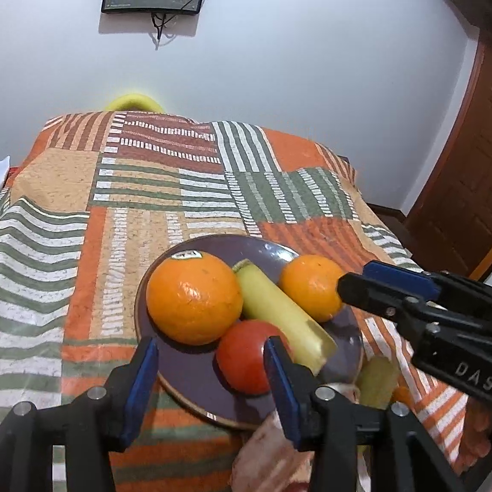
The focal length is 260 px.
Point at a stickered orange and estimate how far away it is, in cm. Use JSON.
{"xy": [193, 298], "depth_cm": 16.0}
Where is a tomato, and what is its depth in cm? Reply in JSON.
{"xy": [241, 347], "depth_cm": 15.0}
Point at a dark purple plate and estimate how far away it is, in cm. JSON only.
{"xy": [189, 374], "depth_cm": 16.5}
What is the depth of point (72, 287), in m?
0.202
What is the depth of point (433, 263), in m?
1.462
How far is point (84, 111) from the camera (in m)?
0.916
